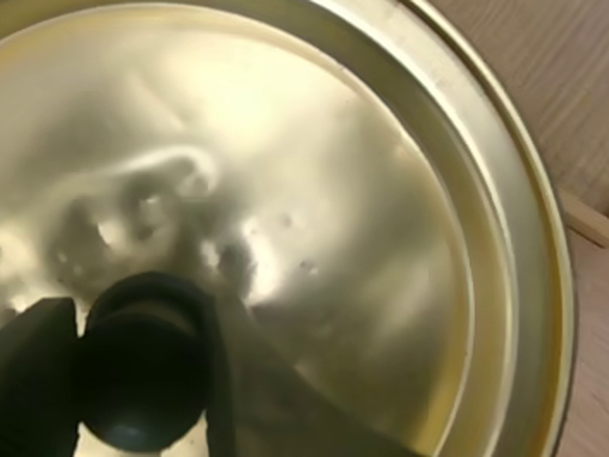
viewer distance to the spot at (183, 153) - 139 millimeters.
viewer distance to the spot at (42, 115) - 134 millimeters.
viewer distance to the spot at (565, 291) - 140 millimeters.
